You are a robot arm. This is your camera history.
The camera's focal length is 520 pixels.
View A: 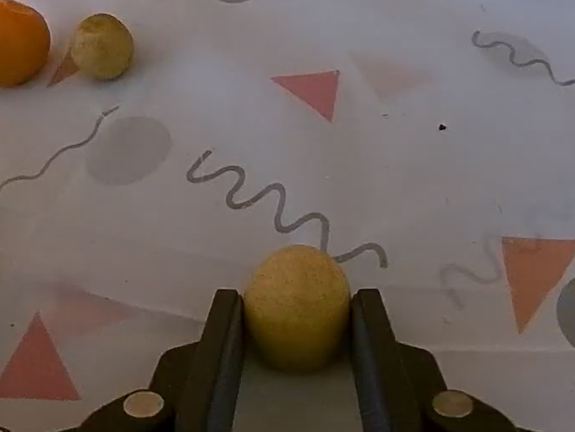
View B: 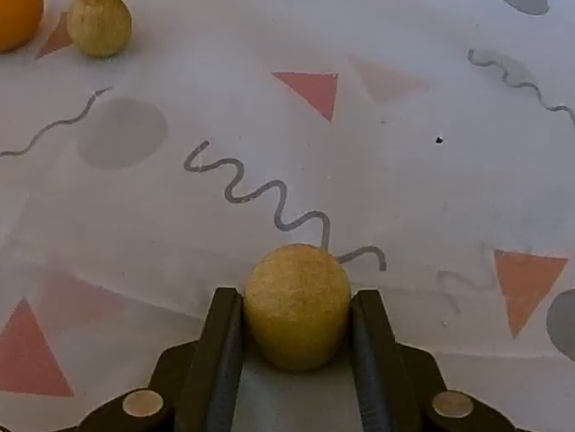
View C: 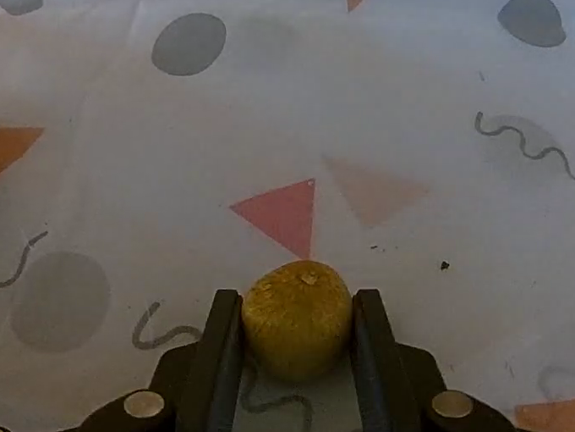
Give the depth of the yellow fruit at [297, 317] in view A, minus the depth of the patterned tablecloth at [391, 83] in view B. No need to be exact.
-8 cm
